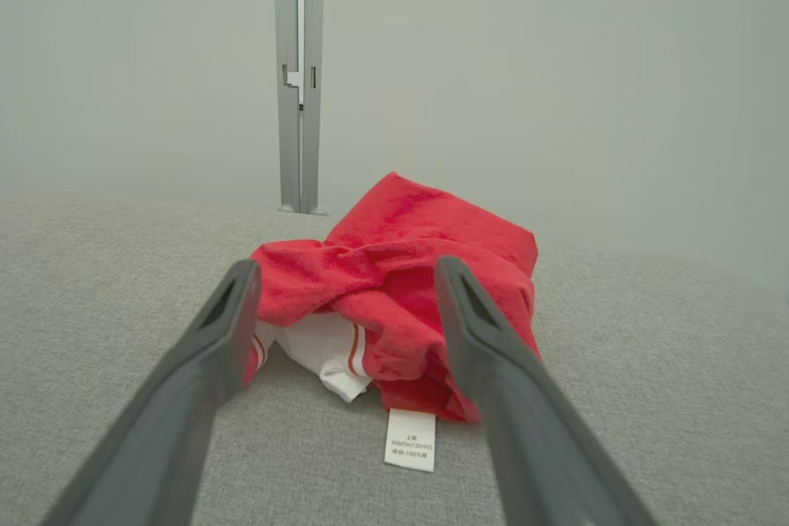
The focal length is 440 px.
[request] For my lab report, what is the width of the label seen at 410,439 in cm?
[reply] 2.6 centimeters.
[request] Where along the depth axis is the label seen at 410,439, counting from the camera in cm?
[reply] 23.9 centimeters.
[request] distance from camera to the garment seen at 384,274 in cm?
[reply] 25.1 centimeters.
